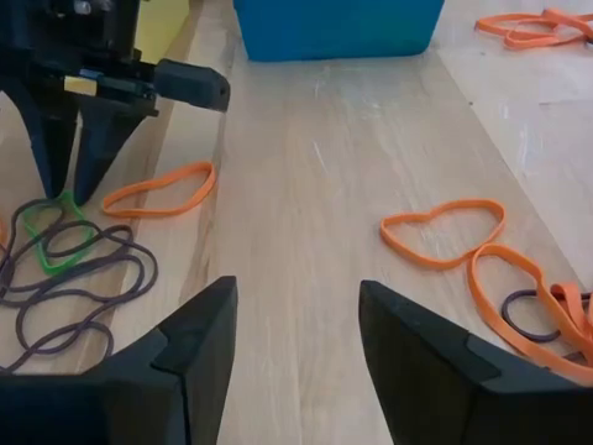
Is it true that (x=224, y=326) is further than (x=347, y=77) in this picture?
No

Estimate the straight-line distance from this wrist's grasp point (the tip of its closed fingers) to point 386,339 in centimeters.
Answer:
2.8

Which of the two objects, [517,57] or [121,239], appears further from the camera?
[517,57]

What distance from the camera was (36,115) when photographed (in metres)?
0.229

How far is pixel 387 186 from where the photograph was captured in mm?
258

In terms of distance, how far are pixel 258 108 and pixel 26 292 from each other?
21.2cm

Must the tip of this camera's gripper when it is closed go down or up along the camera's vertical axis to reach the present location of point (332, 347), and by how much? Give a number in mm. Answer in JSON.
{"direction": "down", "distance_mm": 39}

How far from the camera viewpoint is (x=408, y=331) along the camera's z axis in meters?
0.079

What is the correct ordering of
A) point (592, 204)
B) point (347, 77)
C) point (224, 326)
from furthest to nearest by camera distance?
point (347, 77)
point (592, 204)
point (224, 326)

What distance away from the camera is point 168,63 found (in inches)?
8.48

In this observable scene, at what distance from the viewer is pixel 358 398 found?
0.562 feet

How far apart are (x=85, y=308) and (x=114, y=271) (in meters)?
0.025

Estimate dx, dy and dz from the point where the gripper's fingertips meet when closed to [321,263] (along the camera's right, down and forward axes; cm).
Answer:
(1.2, 0.3, 10.9)

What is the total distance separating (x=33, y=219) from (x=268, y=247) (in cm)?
15.7

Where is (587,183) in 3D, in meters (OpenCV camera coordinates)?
(0.173, -0.023, 0.253)

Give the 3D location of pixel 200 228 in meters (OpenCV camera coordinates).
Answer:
(-0.058, 0.003, 0.239)

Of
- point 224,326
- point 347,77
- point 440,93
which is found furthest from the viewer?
point 347,77

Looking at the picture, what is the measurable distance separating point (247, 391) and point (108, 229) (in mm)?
135

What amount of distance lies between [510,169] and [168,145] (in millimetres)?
235

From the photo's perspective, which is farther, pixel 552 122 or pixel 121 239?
pixel 552 122

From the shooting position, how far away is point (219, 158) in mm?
282

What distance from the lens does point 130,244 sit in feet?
0.754

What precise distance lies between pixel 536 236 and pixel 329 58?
0.239 m

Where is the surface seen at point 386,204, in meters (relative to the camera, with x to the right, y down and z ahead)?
(0.053, -0.011, 0.247)

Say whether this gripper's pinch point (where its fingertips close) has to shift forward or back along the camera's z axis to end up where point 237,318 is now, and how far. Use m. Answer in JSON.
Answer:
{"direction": "forward", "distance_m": 0.088}

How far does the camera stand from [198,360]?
0.064 m

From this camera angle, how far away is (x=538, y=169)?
0.263 m
